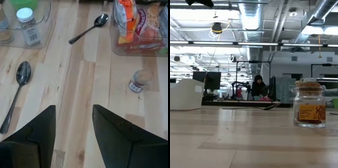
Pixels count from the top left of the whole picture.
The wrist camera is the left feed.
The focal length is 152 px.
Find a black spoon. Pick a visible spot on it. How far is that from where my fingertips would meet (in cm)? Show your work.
Where the fingertips would meet: pixel (76, 111), depth ~ 11.0 cm
Black spoon: pixel (16, 95), depth ~ 41.8 cm
Forward = object depth - fingertip depth = 41.8 - 11.0 = 30.8 cm
Right of the fingertips ~ -13.6 cm
Down from the fingertips ~ 0.8 cm
Distance = sqrt(forward**2 + right**2 + down**2) = sqrt(30.8**2 + (-13.6)**2 + 0.8**2) = 33.7 cm
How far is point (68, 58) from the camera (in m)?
0.470
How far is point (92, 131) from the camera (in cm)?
36.2
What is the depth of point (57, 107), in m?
0.396
